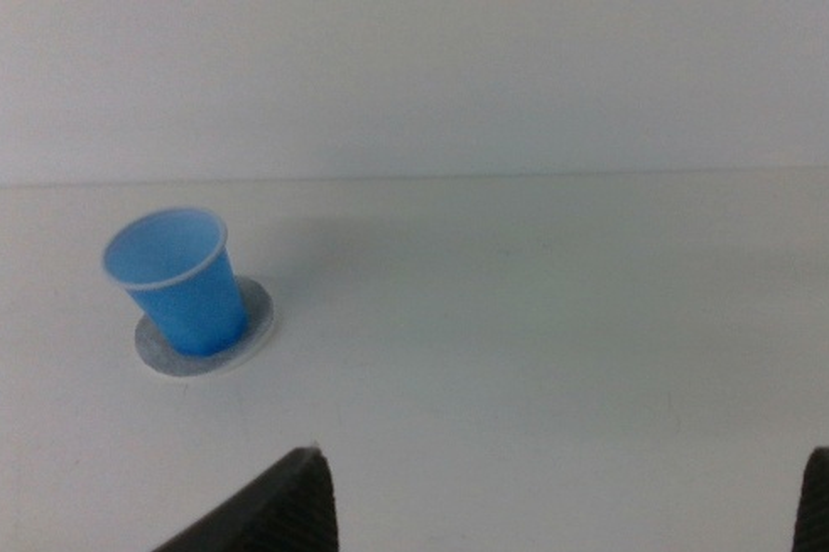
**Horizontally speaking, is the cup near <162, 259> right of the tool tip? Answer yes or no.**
no

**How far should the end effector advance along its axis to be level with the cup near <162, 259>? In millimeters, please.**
351

